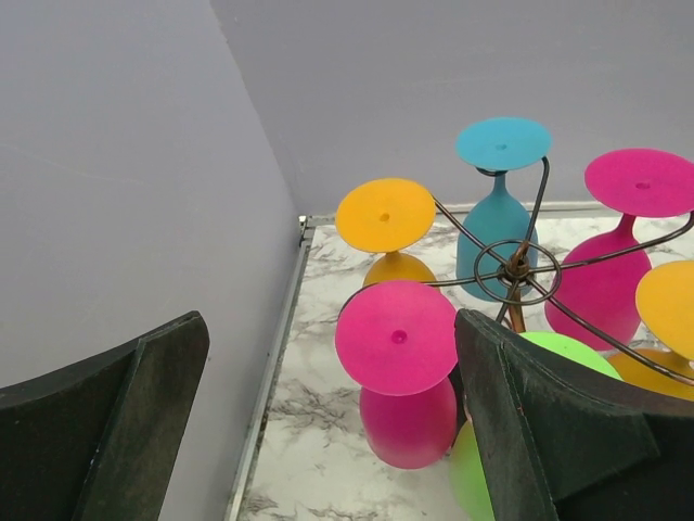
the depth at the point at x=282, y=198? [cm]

77.6 cm

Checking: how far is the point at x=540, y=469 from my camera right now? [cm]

8.5 cm

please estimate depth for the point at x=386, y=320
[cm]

25.7 cm

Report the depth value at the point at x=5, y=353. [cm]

28.5 cm

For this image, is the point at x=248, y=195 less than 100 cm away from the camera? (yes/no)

yes

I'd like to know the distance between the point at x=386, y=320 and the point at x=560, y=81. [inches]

20.3 in

